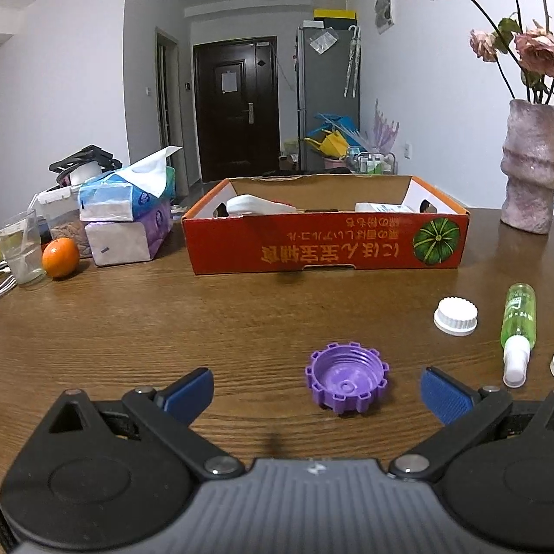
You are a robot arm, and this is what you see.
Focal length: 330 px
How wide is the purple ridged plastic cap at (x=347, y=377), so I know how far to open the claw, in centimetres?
5.3 cm
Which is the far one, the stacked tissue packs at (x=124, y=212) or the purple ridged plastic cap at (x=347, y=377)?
the stacked tissue packs
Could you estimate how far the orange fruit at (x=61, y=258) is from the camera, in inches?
14.3 in
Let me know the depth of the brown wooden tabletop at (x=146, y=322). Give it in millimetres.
291 mm
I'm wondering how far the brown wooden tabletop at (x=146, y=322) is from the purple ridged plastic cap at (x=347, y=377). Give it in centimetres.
20.5 cm
